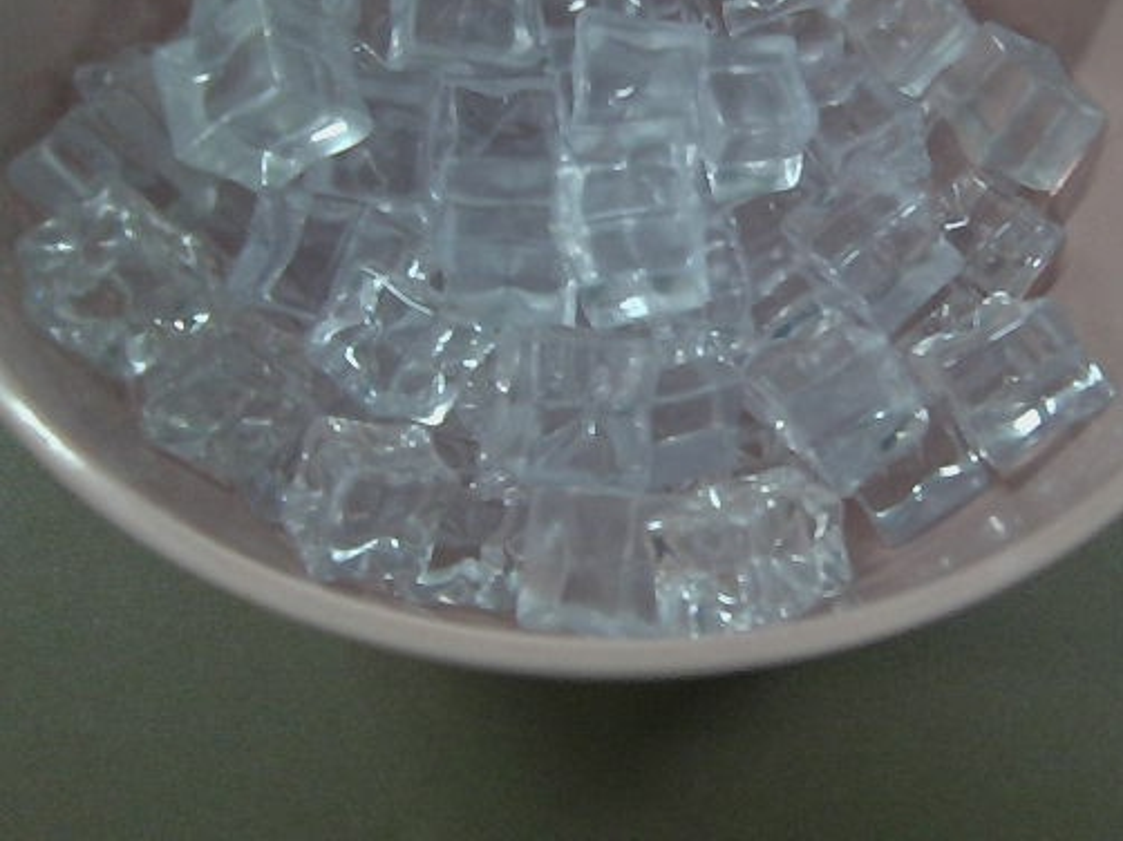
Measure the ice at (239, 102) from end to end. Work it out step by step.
True size ≈ 3.2 cm
Edge pixels: (173, 141), (346, 41)
Apparent size = √((346 − 173)² + (141 − 41)²) = 200 px
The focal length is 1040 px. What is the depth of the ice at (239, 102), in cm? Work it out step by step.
Distance = focal length × true size ÷ apparent size = 1040 × 3.2 ÷ 200 = 16.6 cm
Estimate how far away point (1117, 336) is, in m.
0.177
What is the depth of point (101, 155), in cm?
15.7
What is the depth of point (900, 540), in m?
0.165
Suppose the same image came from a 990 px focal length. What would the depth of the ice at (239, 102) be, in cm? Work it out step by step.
Distance = focal length × true size ÷ apparent size = 990 × 3.2 ÷ 200 = 15.8 cm
